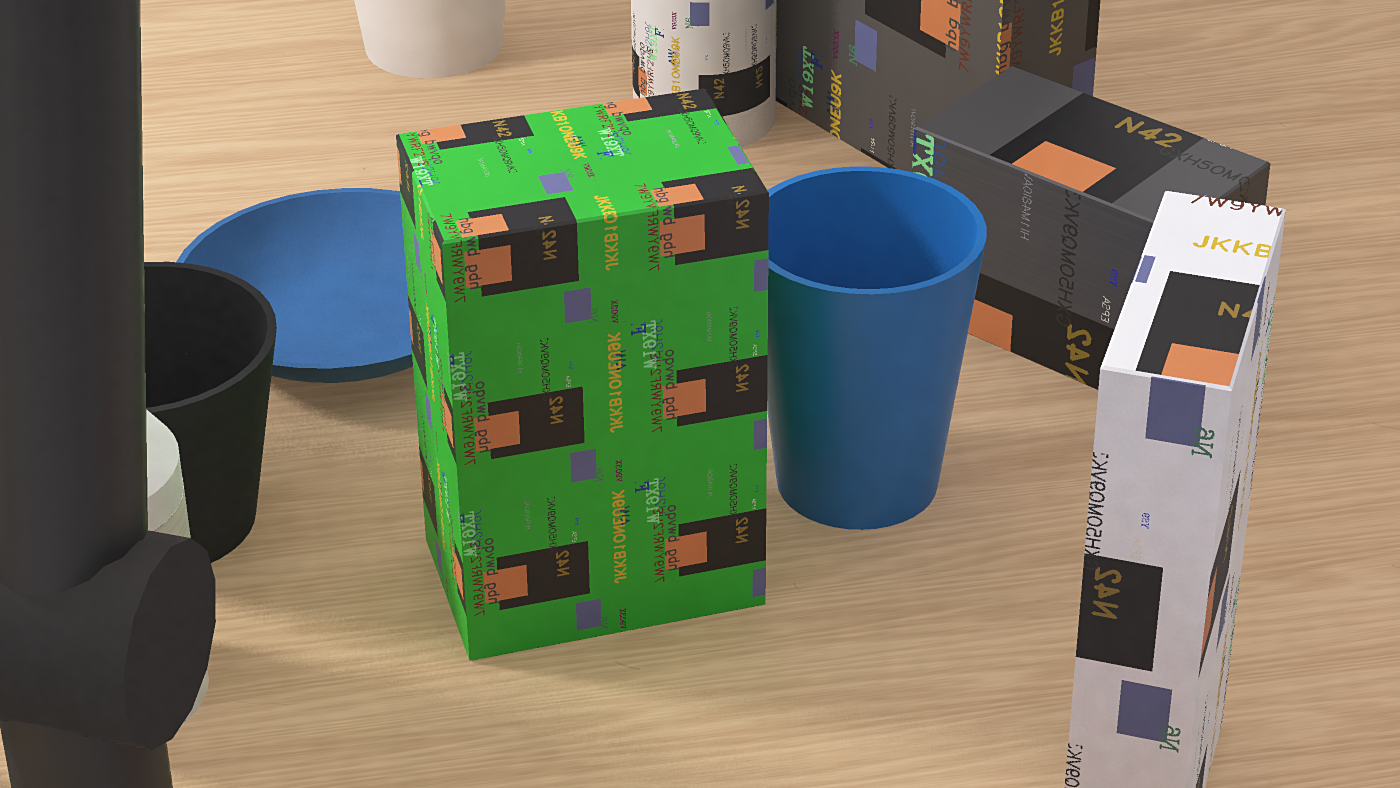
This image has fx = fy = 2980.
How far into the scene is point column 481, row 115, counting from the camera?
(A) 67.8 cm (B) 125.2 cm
B

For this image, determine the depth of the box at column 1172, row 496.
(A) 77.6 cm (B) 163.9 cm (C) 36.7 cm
A

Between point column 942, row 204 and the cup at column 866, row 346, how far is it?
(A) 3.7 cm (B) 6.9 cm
B

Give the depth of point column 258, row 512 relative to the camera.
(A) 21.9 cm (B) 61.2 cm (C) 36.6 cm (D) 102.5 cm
D

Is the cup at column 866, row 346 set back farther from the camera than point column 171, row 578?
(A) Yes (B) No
A

